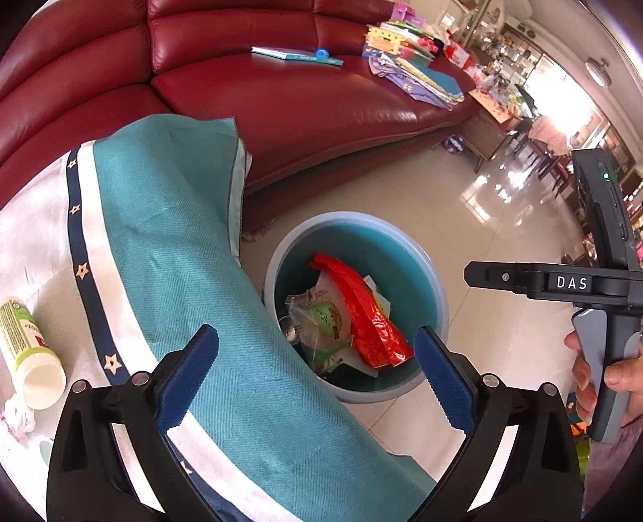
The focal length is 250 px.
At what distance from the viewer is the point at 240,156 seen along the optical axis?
0.38 metres

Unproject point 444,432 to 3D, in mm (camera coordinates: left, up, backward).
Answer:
(-434, -576, -594)

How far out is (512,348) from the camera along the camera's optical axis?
819 mm

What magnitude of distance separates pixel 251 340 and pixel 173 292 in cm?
7.0

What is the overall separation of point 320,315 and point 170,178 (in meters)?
0.23

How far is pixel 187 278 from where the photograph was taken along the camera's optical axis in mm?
172

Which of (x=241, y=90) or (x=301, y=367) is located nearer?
(x=301, y=367)

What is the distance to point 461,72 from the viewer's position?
1053mm

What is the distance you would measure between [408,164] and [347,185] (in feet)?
1.66

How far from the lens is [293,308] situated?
0.927ft

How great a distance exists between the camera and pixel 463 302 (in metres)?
0.87

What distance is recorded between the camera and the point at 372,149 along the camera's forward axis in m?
0.71

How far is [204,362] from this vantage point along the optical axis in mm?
91

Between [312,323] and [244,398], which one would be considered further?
[312,323]

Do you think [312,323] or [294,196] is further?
[294,196]

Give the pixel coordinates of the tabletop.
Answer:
(36, 257)

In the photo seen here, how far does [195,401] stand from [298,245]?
0.688 ft

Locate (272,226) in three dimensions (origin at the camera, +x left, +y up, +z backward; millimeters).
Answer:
(139, 114, -802)

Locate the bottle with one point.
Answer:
(28, 349)
